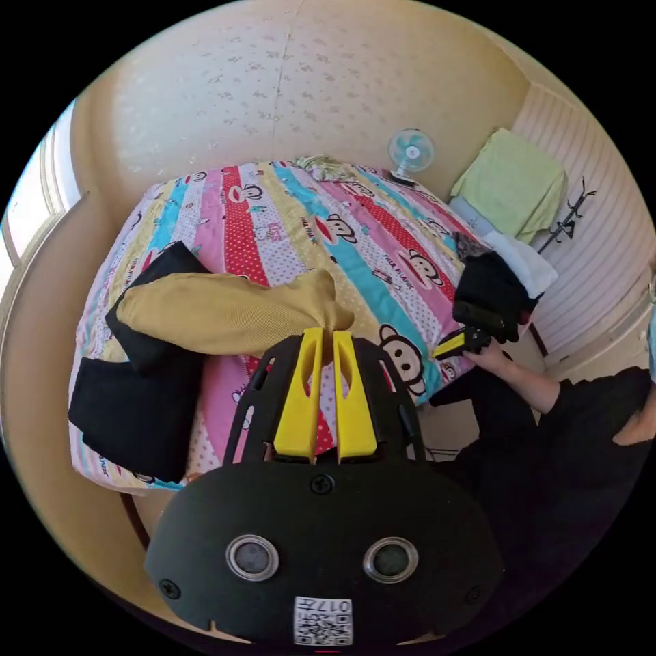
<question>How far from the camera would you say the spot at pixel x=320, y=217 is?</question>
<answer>736mm.</answer>
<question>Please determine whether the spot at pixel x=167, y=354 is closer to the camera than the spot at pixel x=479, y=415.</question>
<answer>Yes.</answer>
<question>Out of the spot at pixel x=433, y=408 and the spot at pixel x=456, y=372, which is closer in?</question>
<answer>The spot at pixel x=456, y=372.</answer>
